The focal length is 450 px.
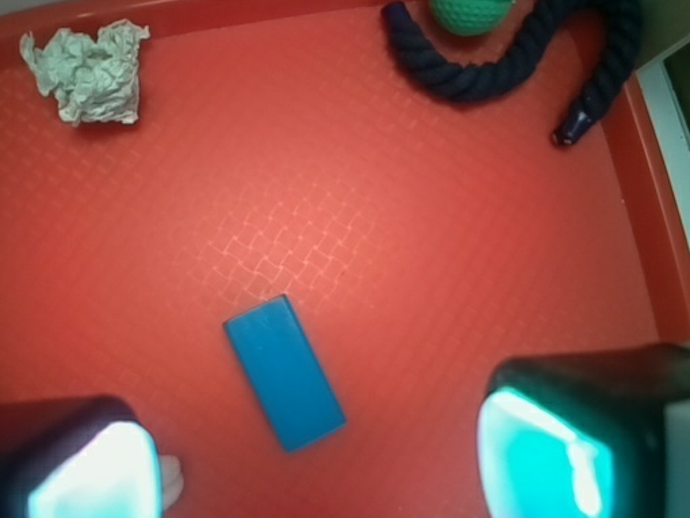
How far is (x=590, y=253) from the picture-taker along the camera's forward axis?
231 millimetres

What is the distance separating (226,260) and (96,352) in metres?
0.072

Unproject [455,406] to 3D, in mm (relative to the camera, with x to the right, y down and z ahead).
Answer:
(52, 70, 211)

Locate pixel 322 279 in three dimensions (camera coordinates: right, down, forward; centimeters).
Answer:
(-1.0, 1.0, 21.1)

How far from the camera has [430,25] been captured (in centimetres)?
22.9

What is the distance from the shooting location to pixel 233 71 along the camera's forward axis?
0.717 ft

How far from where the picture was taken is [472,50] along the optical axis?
0.755ft

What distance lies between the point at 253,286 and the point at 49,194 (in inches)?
4.21

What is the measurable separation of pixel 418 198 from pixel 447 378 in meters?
0.088

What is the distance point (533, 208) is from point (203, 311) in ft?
0.562

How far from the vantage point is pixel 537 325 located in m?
0.222

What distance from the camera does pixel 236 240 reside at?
0.684ft

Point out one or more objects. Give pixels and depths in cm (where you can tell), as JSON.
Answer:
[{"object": "red tray", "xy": [321, 139], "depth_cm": 22.0}, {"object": "blue block", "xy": [286, 369], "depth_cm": 19.4}, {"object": "dark rope", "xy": [509, 72]}, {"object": "crumpled white wad", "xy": [87, 69], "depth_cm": 19.4}]

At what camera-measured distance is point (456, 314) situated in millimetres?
217

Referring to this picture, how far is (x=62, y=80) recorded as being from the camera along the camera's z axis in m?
0.194
